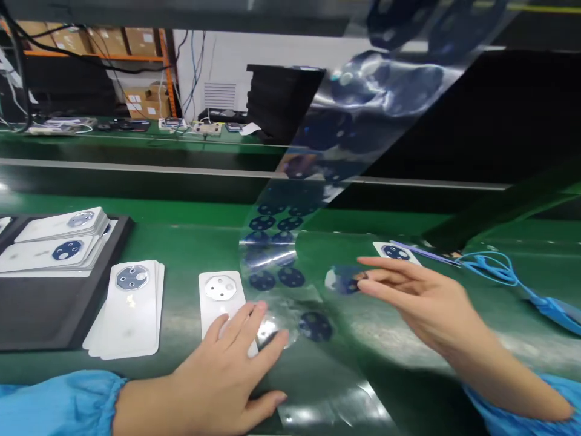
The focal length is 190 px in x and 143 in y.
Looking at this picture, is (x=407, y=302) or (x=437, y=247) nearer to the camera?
(x=407, y=302)

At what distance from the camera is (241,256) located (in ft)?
1.20

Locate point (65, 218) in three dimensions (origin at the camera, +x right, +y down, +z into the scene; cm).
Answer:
(-43.4, 0.0, 25.6)

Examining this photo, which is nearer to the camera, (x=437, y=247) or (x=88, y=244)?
(x=88, y=244)

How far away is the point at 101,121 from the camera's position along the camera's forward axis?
2.309ft

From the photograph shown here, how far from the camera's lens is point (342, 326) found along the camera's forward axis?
0.35 metres

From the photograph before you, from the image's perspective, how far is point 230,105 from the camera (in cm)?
209.0

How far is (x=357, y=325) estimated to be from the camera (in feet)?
1.18

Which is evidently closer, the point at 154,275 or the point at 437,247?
the point at 154,275

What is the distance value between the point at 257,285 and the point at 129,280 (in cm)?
22.5

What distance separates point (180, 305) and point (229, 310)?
8.0 cm

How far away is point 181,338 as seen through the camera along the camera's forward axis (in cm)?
23.9

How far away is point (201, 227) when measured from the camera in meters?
0.41

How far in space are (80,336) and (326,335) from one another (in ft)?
1.17

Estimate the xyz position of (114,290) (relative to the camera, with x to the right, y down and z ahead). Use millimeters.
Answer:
(-276, 159, 233)

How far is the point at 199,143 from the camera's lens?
803 millimetres

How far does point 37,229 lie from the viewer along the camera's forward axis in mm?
232

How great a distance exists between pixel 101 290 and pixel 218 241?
0.775ft

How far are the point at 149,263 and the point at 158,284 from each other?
53 millimetres

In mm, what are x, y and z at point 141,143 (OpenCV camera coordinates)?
(-604, -420, 661)

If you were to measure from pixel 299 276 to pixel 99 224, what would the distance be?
1.352ft
